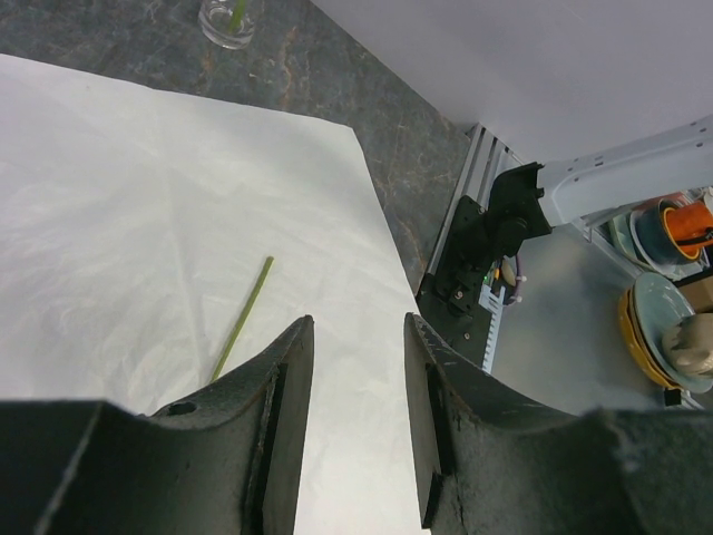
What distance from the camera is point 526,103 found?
755 millimetres

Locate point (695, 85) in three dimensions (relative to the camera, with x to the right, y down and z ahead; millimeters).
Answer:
(511, -282, 662)

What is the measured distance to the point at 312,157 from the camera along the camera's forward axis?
54.8 cm

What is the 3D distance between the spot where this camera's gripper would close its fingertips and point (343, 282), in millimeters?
344

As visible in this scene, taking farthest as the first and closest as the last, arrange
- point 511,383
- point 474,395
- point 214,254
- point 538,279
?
point 538,279
point 511,383
point 214,254
point 474,395

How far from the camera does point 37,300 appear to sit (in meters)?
0.330

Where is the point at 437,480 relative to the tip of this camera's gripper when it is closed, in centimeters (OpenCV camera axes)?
(1.6, 2.1, -6.8)

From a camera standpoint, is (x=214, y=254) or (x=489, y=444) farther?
(x=214, y=254)

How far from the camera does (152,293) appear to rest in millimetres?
378

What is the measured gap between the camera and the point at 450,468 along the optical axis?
0.235 ft

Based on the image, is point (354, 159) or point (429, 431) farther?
point (354, 159)

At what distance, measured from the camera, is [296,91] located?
0.586m

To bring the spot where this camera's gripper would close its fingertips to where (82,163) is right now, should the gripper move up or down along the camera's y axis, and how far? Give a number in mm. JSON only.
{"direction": "up", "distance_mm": 114}

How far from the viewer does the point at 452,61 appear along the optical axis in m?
0.731

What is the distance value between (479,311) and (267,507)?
1.776ft

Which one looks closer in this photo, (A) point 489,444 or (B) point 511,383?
(A) point 489,444

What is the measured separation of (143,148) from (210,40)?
0.203 metres

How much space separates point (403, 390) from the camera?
1.546 feet

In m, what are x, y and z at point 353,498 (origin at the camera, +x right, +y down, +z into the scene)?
(-0.008, 0.209, 0.394)

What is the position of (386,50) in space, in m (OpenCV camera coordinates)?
(0.039, -0.367, 0.729)

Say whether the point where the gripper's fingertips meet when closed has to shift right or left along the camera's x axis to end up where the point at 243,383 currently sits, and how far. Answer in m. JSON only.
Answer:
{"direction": "left", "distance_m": 0.022}

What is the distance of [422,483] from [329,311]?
371mm

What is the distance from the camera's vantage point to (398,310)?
1.692ft

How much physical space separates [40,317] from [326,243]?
0.909 ft

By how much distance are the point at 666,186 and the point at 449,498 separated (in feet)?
1.536

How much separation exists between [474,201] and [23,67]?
1.884 ft

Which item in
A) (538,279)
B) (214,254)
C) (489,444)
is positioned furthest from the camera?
(538,279)
